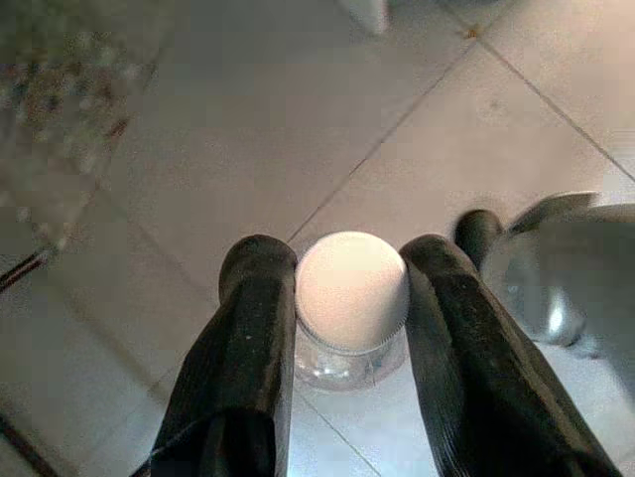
how far away is the surface at [223, 282] from the camera in this shot
Answer in centimeters. Leave out the unit.
8.9

Report the depth value at the surface at [91, 427]. Answer in centimeters. Leave out the unit.
83.1

What's the distance from my viewpoint to the surface at [31, 173], in centimeters? Leave out the unit.
77.8

In this picture, how far from the camera is the surface at [357, 107], in centimeters? Leave out the unit.
60.2

